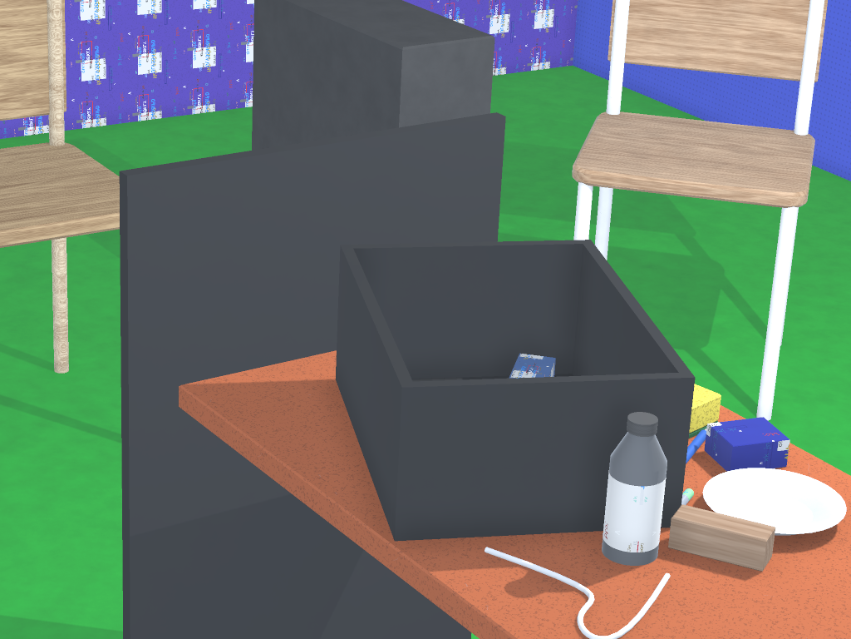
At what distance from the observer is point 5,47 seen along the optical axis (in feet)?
12.005

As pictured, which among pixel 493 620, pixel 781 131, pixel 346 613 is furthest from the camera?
pixel 781 131

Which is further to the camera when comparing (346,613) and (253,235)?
(346,613)

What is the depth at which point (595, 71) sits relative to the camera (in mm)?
6155

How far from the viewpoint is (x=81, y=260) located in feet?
14.789

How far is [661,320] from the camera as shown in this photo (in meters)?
4.349

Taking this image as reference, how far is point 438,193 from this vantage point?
264.7cm

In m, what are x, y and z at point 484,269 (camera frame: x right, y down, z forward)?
(0.069, -0.059, 2.383)

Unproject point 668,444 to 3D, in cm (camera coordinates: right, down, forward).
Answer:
(24.7, 12.7, 207.1)

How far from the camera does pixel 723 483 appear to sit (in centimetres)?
217.8

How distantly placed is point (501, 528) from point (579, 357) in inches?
15.87

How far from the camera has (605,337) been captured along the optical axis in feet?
7.588

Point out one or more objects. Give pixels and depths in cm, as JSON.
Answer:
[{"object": "bottle", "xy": [635, 494], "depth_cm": 200.1}, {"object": "box", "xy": [746, 444], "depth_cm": 222.5}]

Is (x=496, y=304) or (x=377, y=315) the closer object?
(x=377, y=315)

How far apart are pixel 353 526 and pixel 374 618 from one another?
0.769 metres

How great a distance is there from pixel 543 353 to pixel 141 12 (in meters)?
3.193

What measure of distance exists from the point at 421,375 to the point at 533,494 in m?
0.391

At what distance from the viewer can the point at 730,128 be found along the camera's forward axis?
4.091 m
